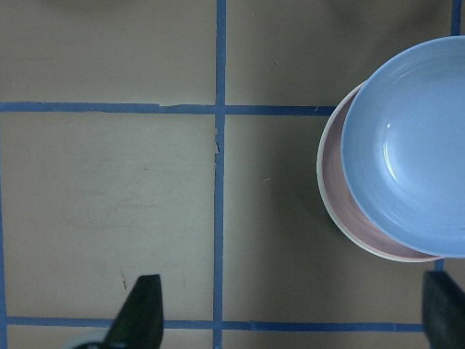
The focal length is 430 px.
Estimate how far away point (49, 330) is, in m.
0.475
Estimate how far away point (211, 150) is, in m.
0.454
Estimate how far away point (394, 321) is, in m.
0.472
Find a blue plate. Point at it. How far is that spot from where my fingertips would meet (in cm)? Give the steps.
Where the fingertips would meet: pixel (289, 282), depth: about 16.0 cm
Blue plate: pixel (445, 134), depth: about 38.8 cm
Ahead = object depth - fingertip depth = 38.8 - 16.0 = 22.8 cm
Right of the fingertips: about 15.9 cm
Down from the fingertips: about -5.2 cm
Total distance = sqrt(ahead^2 + right^2 + down^2) = sqrt(22.8^2 + 15.9^2 + (-5.2)^2) = 28.3 cm
